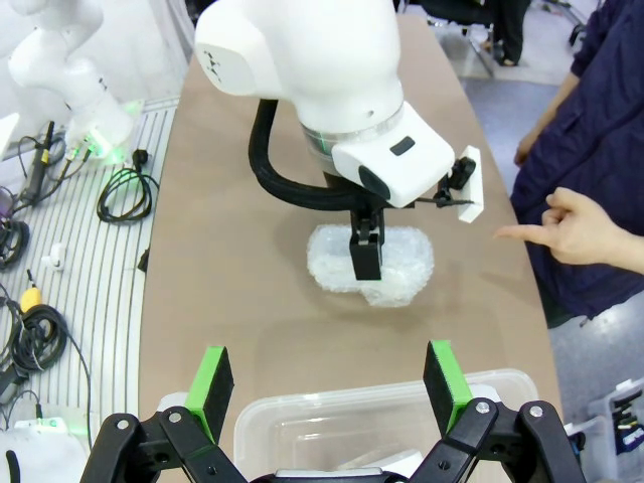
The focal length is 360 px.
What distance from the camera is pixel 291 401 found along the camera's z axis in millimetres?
351

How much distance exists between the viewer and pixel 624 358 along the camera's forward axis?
120.7cm

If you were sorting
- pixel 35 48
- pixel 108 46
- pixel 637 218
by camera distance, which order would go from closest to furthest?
pixel 637 218 < pixel 35 48 < pixel 108 46

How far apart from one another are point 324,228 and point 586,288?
480 mm

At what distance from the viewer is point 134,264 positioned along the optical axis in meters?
0.689

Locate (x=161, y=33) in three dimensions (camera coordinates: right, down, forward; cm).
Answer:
(-84.6, -113.3, 156.5)

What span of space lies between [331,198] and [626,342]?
1745 millimetres

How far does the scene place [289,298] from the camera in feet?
1.659

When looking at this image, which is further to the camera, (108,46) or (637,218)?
(108,46)

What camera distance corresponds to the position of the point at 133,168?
0.787 meters

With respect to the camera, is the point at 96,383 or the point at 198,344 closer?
the point at 198,344

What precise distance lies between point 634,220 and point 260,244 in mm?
579

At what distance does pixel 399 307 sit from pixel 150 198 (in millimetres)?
583

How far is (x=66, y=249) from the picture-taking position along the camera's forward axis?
0.719 m

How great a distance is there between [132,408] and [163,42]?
5.903 feet

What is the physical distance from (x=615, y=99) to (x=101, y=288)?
99.2 centimetres

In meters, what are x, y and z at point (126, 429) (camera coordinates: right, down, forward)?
(-0.055, 0.050, 0.083)

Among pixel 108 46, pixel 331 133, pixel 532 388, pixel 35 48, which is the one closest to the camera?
pixel 331 133

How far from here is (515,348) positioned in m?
0.452

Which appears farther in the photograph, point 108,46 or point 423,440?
point 108,46

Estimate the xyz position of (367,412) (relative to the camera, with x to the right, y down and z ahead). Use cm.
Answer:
(5.8, 20.8, 43.6)

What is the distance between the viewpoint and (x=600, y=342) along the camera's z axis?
4.125 ft

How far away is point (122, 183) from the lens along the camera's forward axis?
30.42 inches
